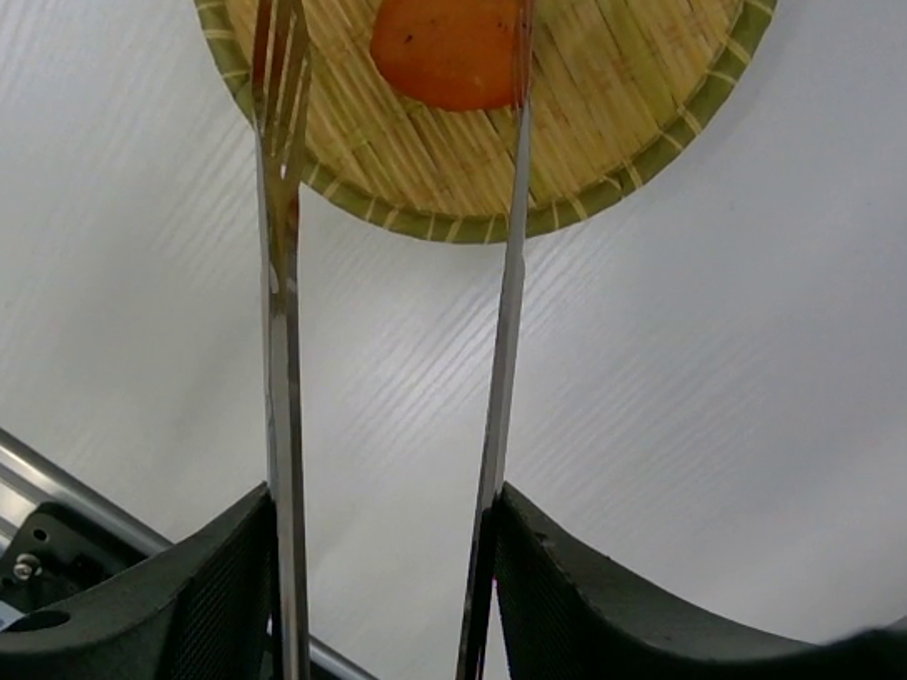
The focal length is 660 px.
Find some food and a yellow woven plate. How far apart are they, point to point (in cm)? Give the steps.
Food: pixel (444, 50), depth ~ 19.3 cm
Yellow woven plate: pixel (634, 74), depth ~ 20.8 cm
Offset across the image ~ 6.2 cm
Depth offset = 20.8 - 19.3 = 1.5 cm
Distance = sqrt(offset across the image**2 + depth offset**2) = sqrt(6.2**2 + 1.5**2) = 6.4 cm
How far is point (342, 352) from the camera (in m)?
0.27
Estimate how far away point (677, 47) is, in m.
0.20
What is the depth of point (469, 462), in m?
0.29
